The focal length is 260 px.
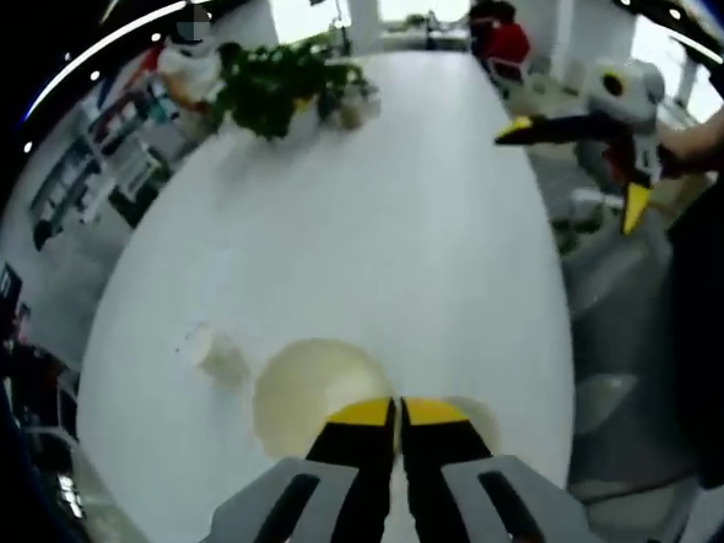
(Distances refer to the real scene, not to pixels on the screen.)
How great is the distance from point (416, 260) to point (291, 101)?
18.94 inches

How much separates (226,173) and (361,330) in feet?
2.072

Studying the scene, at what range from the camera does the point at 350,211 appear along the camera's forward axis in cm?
44.6

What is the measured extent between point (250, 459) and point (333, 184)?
0.489 meters

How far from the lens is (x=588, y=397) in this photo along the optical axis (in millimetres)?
207

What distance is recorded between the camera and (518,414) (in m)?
0.226

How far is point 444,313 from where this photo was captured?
1.032 ft

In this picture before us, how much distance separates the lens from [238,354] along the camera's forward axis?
12.06 inches

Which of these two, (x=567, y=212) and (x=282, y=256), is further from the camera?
(x=567, y=212)

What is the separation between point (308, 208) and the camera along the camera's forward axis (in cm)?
47.2

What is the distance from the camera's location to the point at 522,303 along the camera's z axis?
11.69 inches

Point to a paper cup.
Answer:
(319,392)

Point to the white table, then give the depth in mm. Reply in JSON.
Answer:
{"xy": [376, 217], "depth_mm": 425}

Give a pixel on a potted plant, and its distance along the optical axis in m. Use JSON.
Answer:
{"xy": [284, 88], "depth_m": 0.453}

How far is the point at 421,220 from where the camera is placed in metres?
0.404

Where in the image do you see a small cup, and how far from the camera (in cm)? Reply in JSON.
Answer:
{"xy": [210, 354], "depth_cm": 25.9}

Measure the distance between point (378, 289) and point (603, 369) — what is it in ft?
1.076

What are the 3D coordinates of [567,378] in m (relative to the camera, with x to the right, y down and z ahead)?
(0.252, 0.131, 0.229)

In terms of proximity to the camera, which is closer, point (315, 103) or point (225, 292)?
point (225, 292)

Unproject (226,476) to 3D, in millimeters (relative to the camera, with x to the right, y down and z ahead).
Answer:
(-201, 277, 242)

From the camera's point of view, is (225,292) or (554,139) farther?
(225,292)
